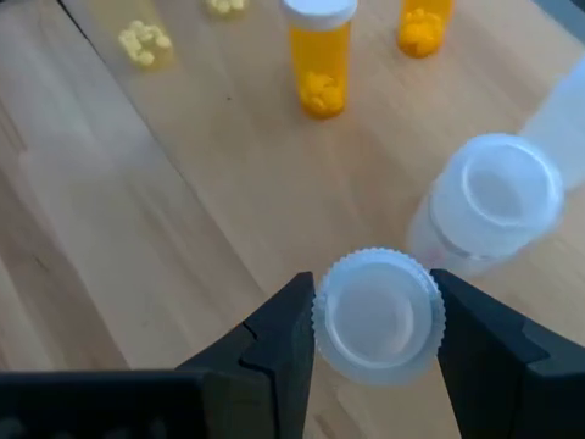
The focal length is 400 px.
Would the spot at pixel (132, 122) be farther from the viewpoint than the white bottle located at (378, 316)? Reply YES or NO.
YES

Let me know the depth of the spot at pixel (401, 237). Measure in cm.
16.0

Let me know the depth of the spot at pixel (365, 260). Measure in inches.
3.6

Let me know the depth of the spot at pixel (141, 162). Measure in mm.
356

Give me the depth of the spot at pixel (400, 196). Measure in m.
0.166

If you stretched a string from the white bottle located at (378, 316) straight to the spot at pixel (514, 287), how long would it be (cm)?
9.3

